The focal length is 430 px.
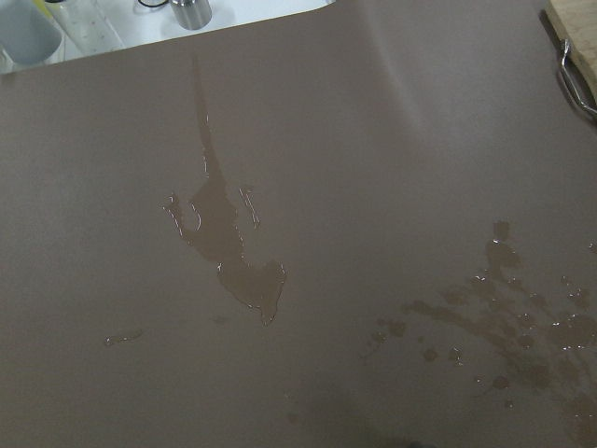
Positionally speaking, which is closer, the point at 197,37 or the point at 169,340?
the point at 169,340

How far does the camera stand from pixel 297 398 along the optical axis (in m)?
0.390

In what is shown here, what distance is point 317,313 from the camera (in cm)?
41.5

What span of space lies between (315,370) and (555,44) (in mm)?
452

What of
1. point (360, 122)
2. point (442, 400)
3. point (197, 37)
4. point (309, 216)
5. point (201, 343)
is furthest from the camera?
point (197, 37)

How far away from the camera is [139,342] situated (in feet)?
1.378

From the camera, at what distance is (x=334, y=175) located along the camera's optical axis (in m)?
0.464

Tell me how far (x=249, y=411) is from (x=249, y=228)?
0.575ft

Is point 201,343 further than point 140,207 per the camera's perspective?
No

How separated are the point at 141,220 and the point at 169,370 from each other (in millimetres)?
159

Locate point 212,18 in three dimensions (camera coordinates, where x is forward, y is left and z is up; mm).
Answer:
(691, 138, 332)

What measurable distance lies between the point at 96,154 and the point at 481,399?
472mm

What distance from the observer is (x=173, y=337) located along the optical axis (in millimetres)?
419

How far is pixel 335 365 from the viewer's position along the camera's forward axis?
397 mm

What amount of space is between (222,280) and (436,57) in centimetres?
35.2

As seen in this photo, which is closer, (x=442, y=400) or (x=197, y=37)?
(x=442, y=400)

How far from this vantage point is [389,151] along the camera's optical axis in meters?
0.467

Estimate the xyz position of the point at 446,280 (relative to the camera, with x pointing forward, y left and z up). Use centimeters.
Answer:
(41.5, -14.1, -5.2)

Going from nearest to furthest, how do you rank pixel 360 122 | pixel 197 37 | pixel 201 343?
pixel 201 343 → pixel 360 122 → pixel 197 37

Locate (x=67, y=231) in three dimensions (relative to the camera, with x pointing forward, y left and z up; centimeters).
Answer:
(46.8, 25.0, -0.5)

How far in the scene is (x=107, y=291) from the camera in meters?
0.440

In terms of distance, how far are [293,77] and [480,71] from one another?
21.4 centimetres

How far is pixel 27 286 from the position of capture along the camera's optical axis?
1.476 ft
